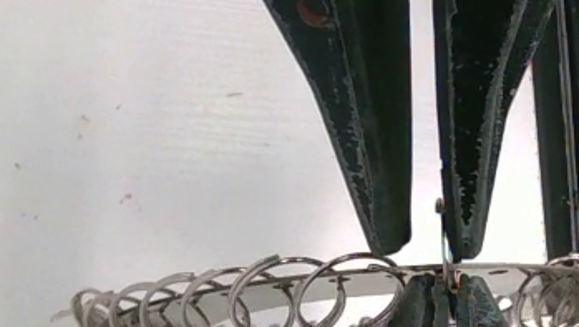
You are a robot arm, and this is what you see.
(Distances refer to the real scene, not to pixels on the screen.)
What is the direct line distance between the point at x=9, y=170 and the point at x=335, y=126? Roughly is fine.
0.27 m.
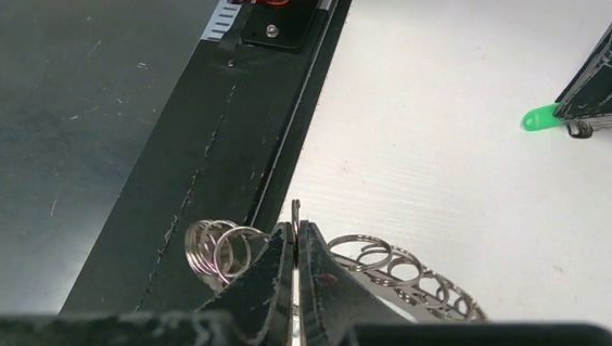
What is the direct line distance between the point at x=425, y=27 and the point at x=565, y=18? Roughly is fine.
0.14 m.
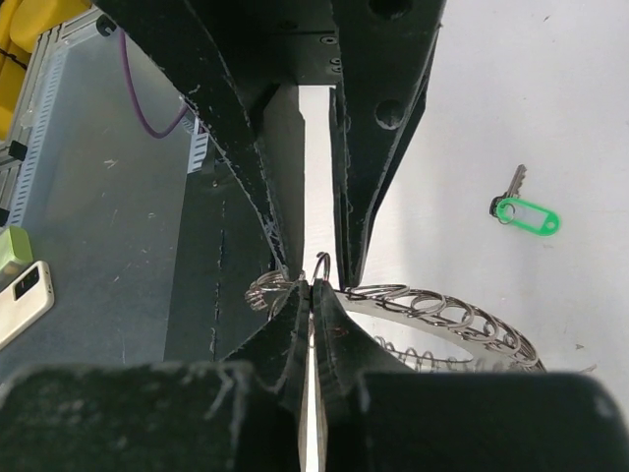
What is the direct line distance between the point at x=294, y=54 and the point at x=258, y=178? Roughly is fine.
0.04 m.
